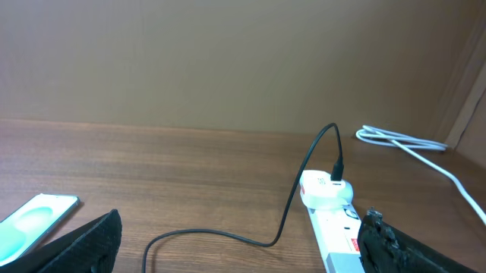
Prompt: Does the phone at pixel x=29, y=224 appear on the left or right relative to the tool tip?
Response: left

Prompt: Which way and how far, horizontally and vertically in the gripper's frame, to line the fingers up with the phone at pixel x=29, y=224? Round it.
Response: left 0.27 metres / down 0.16 metres

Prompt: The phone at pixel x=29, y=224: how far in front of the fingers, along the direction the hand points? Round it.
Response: about 0.16 metres

